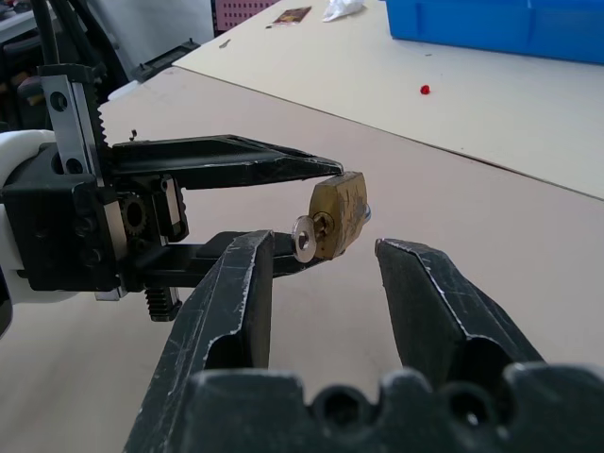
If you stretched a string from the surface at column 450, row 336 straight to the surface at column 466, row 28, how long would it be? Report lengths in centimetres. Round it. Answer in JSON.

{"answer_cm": 42}

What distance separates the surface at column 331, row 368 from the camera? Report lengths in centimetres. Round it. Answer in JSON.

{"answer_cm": 20}

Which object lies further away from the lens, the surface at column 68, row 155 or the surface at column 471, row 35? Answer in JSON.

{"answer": "surface at column 471, row 35"}

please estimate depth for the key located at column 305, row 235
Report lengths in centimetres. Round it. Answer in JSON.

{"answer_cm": 13}

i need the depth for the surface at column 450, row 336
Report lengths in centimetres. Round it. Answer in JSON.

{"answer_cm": 7}

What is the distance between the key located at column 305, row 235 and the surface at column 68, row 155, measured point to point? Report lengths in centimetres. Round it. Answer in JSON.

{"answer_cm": 8}

